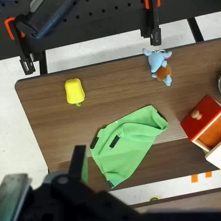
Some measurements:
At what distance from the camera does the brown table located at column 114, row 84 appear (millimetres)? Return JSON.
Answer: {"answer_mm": 674}
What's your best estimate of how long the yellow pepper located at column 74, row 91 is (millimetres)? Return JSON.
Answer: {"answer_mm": 70}
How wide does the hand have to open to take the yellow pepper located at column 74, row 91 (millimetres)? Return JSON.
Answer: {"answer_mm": 47}
